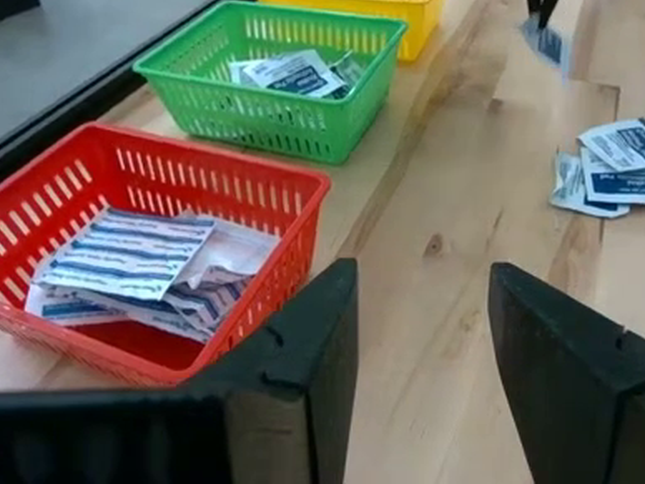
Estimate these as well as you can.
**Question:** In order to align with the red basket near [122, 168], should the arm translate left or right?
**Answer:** left

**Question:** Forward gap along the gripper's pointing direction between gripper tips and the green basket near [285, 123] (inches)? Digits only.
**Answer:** 9

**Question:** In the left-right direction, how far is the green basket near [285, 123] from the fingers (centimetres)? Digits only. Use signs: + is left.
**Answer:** 7

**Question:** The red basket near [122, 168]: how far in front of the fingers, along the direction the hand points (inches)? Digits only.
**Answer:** 7

